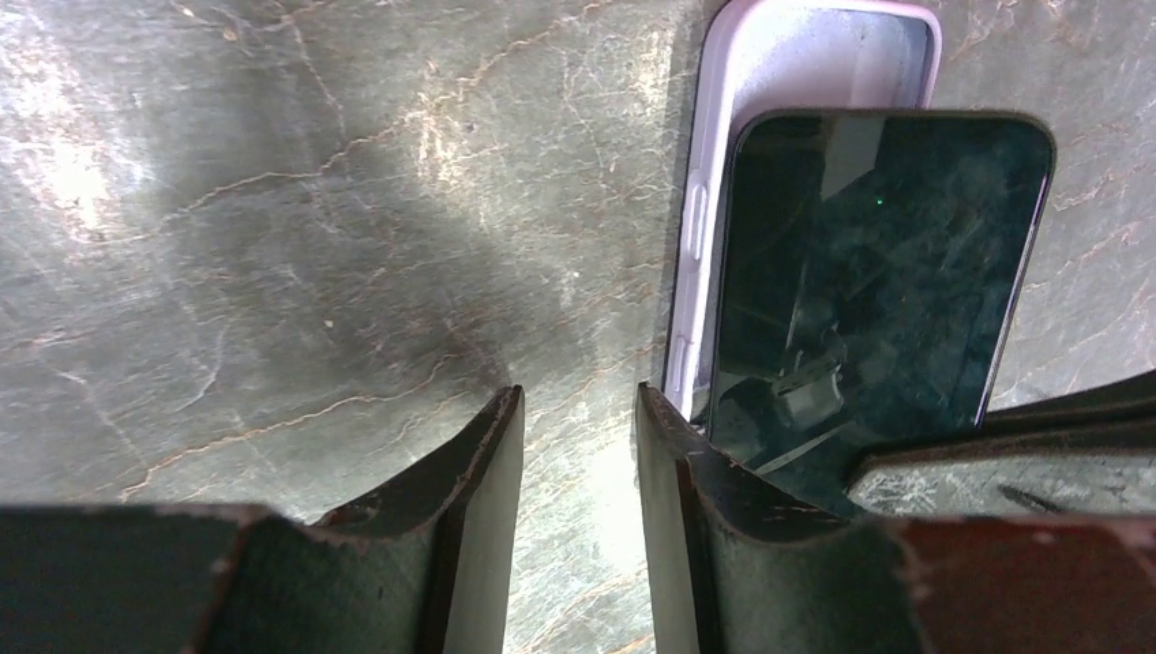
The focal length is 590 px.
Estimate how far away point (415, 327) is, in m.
0.132
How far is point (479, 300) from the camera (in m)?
0.137
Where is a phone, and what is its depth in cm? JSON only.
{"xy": [885, 200], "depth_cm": 14.2}
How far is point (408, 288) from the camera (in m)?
0.128
